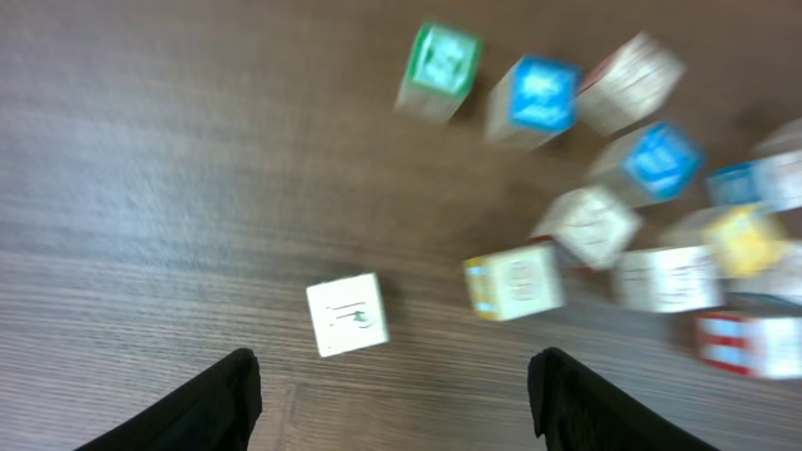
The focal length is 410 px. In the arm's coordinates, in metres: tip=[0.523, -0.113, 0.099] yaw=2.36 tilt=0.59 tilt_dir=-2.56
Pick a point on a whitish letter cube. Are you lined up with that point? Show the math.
Whitish letter cube: at (348, 325)
Going straight down, the gripper lands at: (375, 328)
Gap right in the image ≈ -0.011 m
Gap up in the image ≈ 0.001 m
Image right, in the arm's axes = (cos(yaw), sin(yaw)) = (cos(2.36), sin(2.36)) = (-0.710, 0.704)
Image up, in the arm's axes = (-sin(yaw), cos(yaw)) = (-0.704, -0.710)
Move = gap right × image right + gap up × image up = -0.011 × (-0.710, 0.704) + 0.001 × (-0.704, -0.710) = (0.007, -0.008) m
New position = tip + move = (0.523, -0.113) + (0.007, -0.008) = (0.530, -0.121) m
Length of the move = √(0.007² + (-0.008)²) = 0.011 m
Lined up (within 0.02 m)? 0.011 < 0.02, so yes
